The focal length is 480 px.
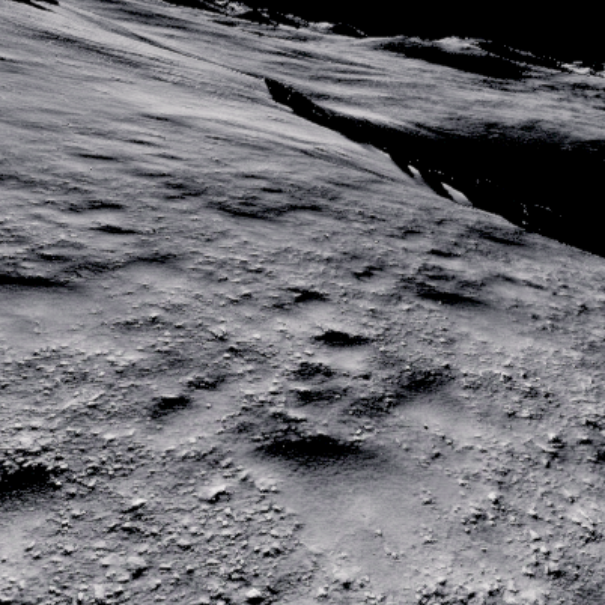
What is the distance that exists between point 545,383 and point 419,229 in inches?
201

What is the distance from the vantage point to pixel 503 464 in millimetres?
4506

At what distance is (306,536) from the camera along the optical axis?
11.7 ft

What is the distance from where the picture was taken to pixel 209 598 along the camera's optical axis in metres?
3.11

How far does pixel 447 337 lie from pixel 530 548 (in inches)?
121

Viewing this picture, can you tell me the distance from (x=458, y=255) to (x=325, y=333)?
14.6 feet

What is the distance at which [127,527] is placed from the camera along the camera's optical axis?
11.4 feet

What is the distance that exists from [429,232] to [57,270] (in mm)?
7089

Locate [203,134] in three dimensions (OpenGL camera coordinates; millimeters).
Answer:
(-2884, 5000, -14585)

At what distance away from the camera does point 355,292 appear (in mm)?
7170

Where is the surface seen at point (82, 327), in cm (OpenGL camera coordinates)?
(-238, -27, -540)

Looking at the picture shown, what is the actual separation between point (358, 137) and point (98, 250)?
18.6m

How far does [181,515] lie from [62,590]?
826 mm

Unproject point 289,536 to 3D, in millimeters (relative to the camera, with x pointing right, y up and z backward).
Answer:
(-84, -1727, -3560)

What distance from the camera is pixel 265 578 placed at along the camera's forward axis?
3.27 meters

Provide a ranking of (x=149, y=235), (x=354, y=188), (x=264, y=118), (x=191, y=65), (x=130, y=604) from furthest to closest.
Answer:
(x=191, y=65), (x=264, y=118), (x=354, y=188), (x=149, y=235), (x=130, y=604)

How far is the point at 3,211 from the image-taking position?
7.65 m

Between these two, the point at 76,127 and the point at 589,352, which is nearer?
the point at 589,352

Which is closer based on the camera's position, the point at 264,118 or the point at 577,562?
the point at 577,562

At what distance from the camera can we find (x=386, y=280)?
771cm

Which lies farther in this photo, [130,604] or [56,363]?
[56,363]

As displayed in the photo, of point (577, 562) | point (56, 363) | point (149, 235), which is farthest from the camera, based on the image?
point (149, 235)

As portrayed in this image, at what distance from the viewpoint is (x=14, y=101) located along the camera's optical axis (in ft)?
45.1
